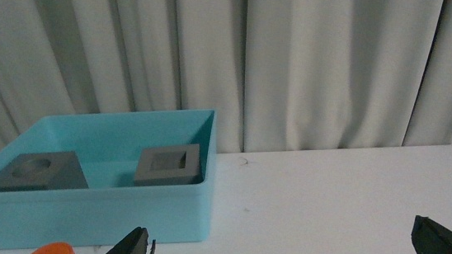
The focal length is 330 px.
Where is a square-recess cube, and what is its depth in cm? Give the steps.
Location: (169, 165)
Edges: (137, 166), (200, 164)
Size in pixels = sqrt((200 - 137)**2 + (166 - 164)**2) = 63 px
Actual size ~ 8.9 cm
Depth = focal length * actual size / size in pixels = 330 * 8.9 / 63 = 46.6 cm
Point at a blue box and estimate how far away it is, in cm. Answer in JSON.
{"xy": [11, 222], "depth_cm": 42.3}
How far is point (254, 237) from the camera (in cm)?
46.2
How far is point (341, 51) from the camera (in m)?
0.565
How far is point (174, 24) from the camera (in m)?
0.531
